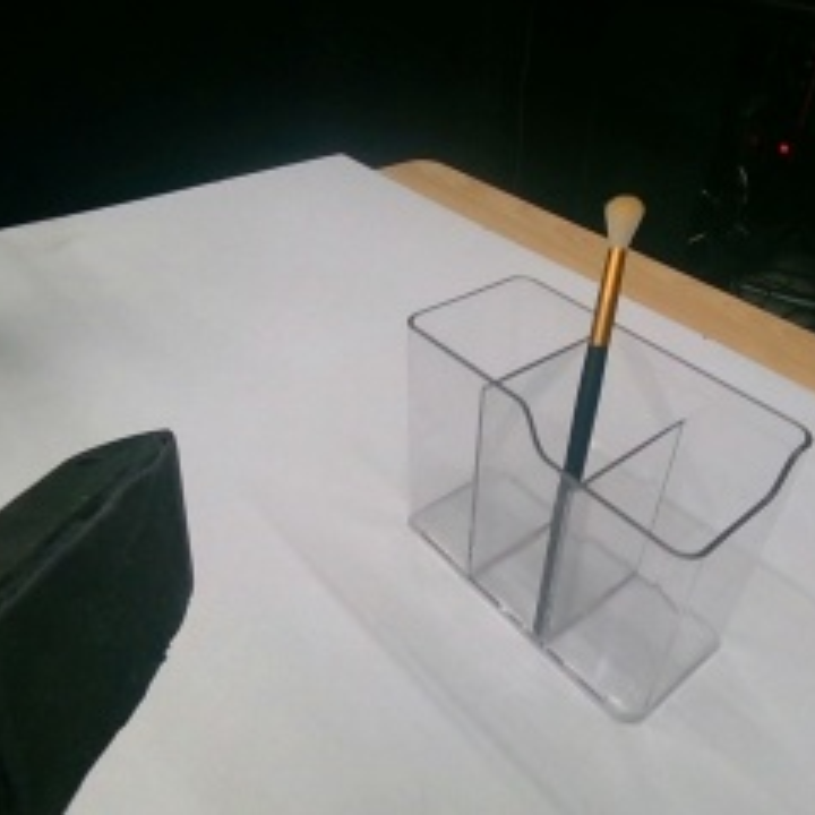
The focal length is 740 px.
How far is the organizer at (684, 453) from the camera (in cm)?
25.7
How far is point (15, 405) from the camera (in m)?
0.373
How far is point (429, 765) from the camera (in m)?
0.239
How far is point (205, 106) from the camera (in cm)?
123.5
